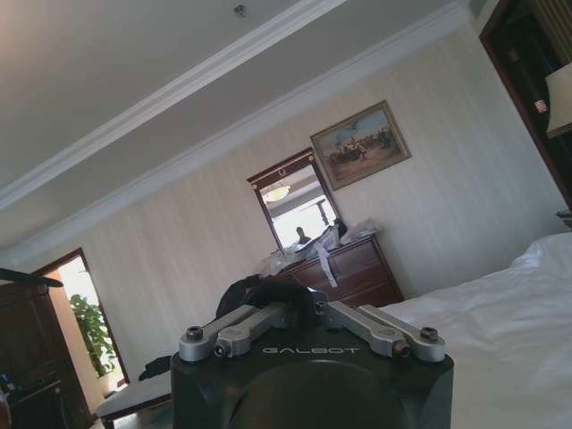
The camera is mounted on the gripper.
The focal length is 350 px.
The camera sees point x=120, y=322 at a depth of 4.14 m.
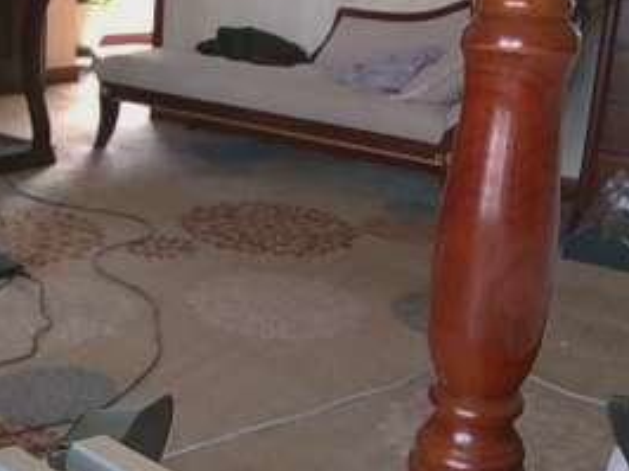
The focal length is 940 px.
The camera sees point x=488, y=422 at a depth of 0.76 m.
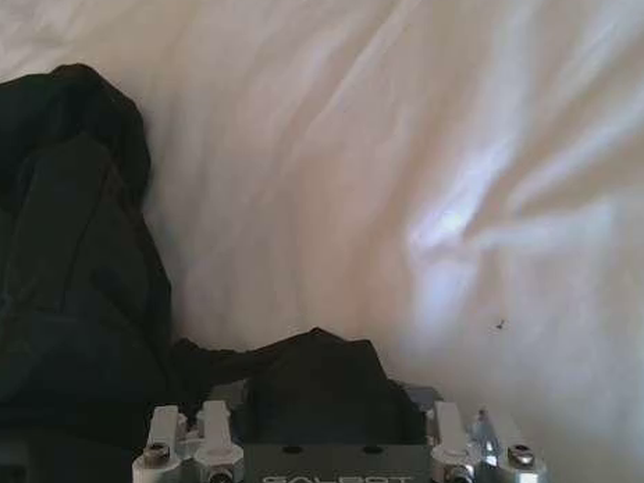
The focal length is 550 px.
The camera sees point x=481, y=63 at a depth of 0.26 m.
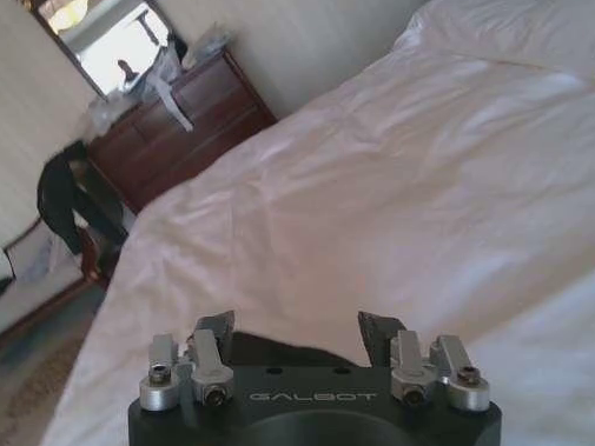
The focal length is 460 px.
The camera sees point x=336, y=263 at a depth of 0.67 m.
